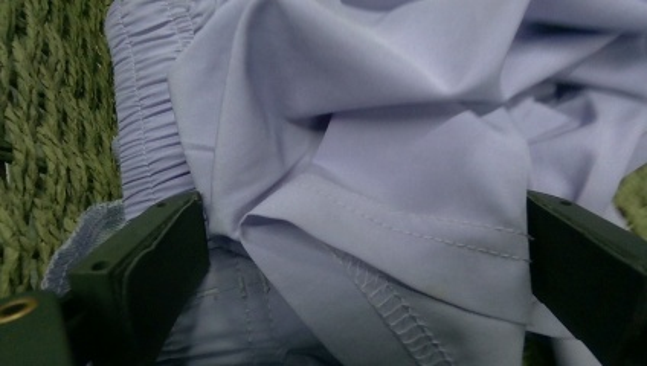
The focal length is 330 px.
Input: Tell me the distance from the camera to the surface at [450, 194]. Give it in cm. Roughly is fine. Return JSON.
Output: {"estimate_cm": 8}
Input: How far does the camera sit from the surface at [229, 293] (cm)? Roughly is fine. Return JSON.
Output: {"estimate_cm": 9}
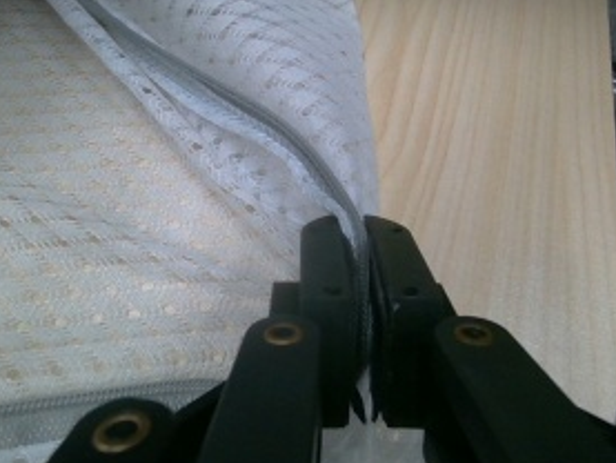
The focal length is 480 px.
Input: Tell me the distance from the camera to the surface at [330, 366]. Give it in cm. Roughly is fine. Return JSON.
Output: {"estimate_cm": 7}
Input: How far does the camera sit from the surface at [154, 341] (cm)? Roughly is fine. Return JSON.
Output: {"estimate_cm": 11}
